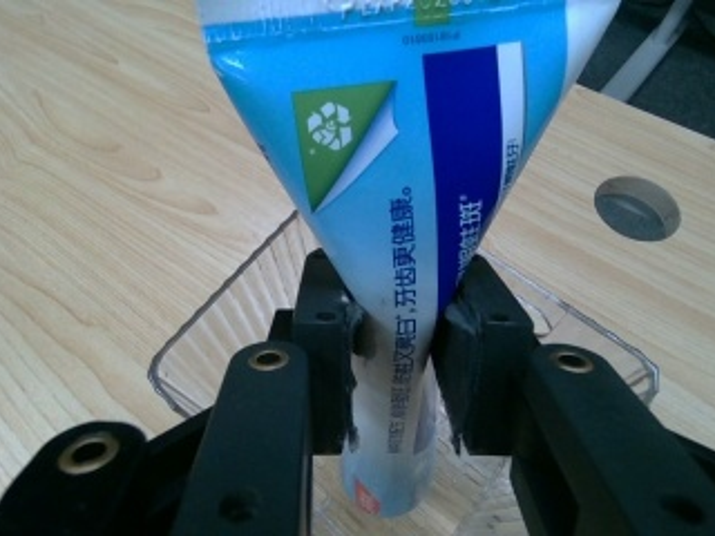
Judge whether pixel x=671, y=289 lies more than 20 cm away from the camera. Yes
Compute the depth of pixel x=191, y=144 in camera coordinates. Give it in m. About 0.323 m
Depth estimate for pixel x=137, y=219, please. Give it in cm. About 29.2 cm
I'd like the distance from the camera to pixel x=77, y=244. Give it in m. About 0.283 m
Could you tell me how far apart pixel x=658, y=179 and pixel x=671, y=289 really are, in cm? About 7.9 cm
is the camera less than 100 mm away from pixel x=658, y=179 No
